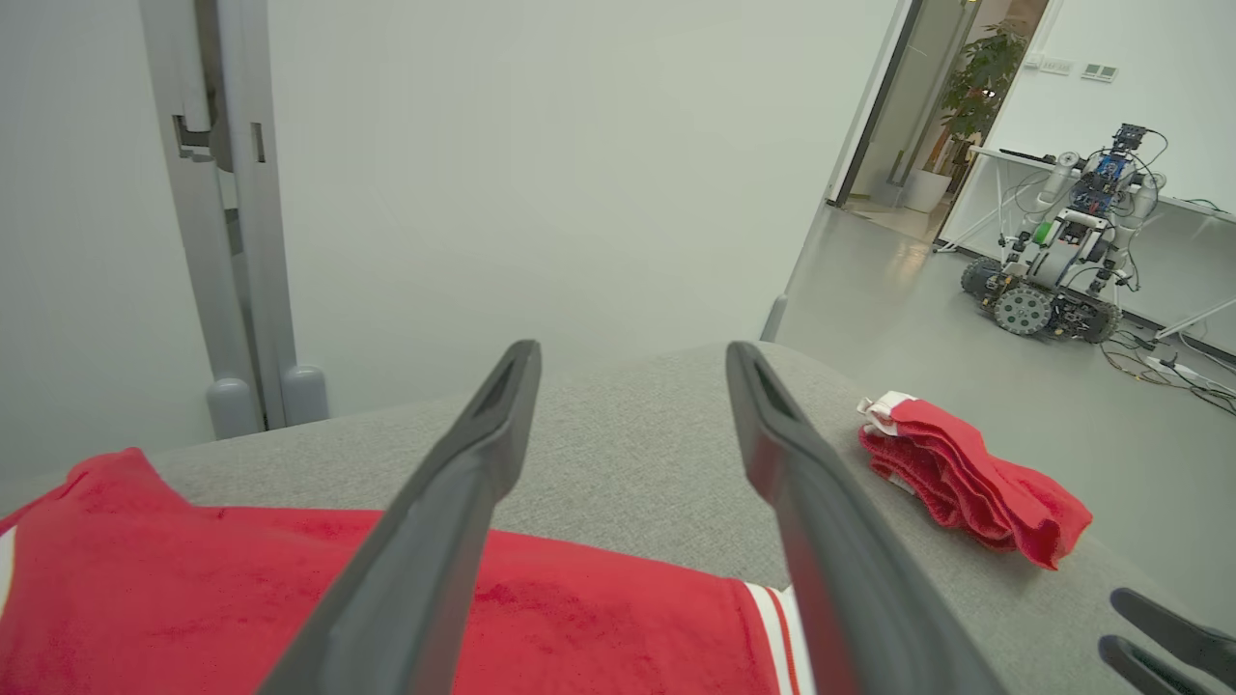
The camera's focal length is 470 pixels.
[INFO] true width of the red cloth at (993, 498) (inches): 2.3
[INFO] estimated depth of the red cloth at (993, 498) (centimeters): 29.3
